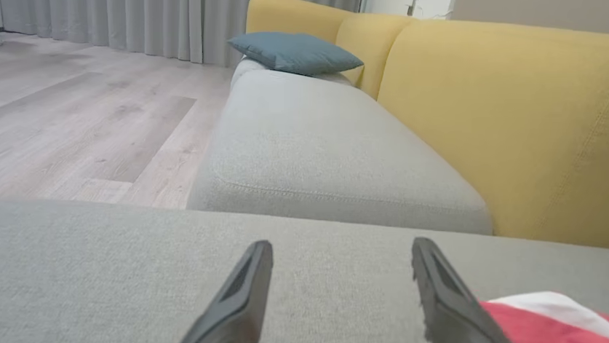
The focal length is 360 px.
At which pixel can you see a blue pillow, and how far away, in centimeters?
[292,51], 164.7 centimeters

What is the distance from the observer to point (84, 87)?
2.164 meters

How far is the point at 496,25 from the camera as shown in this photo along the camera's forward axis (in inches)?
37.20

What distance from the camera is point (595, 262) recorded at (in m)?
0.423

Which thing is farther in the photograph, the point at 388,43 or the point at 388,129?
the point at 388,43

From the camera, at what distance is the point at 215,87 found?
277.1 cm

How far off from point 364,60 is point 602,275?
159.1 cm

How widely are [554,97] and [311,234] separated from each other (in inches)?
20.90

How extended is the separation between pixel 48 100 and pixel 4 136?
0.515 meters

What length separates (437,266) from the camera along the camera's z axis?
0.087 metres

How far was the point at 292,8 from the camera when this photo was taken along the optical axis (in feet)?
9.000

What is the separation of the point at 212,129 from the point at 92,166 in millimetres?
669

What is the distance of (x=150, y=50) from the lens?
3523mm

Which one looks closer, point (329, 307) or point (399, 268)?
point (329, 307)

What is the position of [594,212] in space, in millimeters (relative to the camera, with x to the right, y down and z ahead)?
(516, 68, 573)

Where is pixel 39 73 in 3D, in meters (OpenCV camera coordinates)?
(-1.536, -0.561, 2.261)

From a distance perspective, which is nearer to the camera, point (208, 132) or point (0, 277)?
point (0, 277)

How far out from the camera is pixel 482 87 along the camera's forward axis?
32.75 inches
